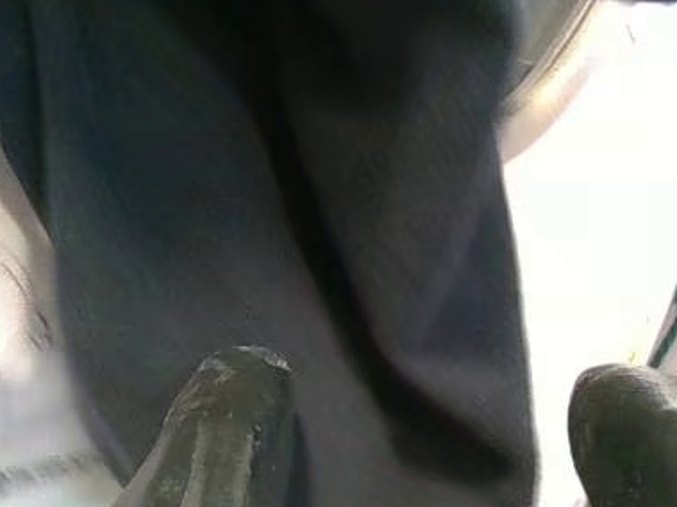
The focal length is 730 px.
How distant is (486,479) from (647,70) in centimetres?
20.6

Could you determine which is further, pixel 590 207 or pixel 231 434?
pixel 590 207

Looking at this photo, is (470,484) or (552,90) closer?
(470,484)

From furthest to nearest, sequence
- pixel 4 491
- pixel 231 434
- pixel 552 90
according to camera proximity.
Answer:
pixel 552 90 → pixel 4 491 → pixel 231 434

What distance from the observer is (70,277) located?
0.376 ft

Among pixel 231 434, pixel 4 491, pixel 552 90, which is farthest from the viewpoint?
pixel 552 90

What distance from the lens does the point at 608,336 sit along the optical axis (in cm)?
28.1

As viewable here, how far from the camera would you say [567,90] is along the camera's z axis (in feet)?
0.829

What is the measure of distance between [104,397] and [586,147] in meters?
0.203

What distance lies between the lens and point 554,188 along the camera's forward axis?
255mm

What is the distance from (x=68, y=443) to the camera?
0.121 m

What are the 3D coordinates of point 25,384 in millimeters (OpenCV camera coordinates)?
(-50, 21, 118)

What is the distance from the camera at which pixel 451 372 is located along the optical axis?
0.402 ft

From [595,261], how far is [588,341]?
1.21 inches

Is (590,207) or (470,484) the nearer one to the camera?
(470,484)

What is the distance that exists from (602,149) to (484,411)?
0.174 meters

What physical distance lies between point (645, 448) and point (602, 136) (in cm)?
21.4

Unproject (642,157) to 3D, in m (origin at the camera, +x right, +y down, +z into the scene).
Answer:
(0.118, -0.037, 0.282)

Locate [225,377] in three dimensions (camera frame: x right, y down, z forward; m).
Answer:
(-0.013, 0.014, 0.082)

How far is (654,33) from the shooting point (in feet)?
0.898

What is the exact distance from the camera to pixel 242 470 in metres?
0.068

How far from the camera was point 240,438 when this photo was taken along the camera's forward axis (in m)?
0.072

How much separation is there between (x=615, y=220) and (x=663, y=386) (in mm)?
209
